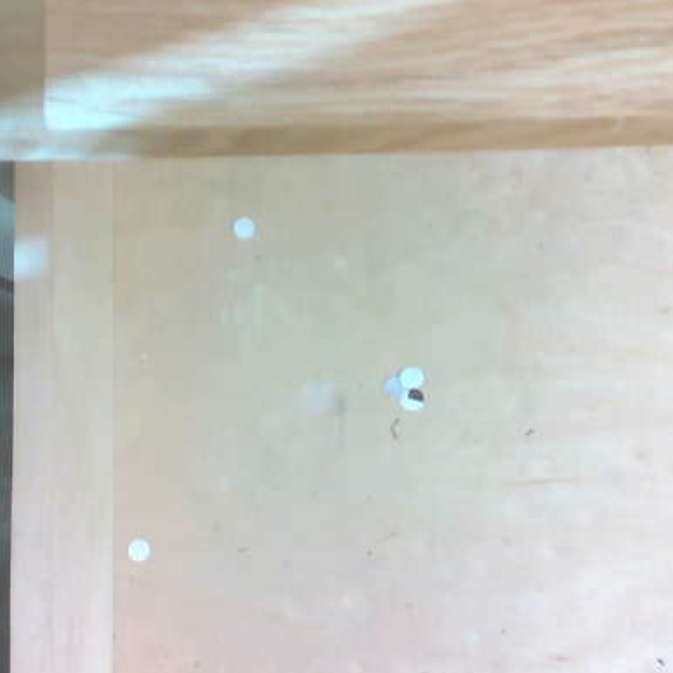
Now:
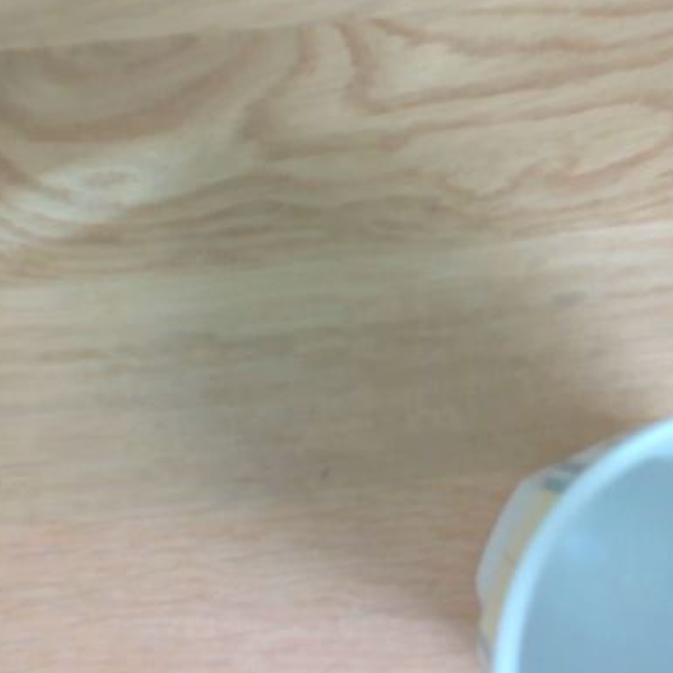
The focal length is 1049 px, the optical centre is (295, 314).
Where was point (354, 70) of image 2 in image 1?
out of view
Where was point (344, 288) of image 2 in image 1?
out of view
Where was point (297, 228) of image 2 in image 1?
out of view
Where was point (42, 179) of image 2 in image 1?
out of view
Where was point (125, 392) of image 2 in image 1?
out of view
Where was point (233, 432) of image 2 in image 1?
out of view
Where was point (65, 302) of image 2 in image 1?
out of view
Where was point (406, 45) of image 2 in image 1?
out of view
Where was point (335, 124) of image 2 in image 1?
out of view
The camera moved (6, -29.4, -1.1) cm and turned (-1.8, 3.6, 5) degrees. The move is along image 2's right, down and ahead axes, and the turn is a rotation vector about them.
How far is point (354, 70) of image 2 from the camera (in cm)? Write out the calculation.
Same point in image 1: out of view, so can't triangulate
Depth by eye: about 22.3 cm
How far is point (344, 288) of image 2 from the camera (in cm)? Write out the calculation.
Same point in image 1: out of view, so can't triangulate
Depth by eye: about 22.0 cm
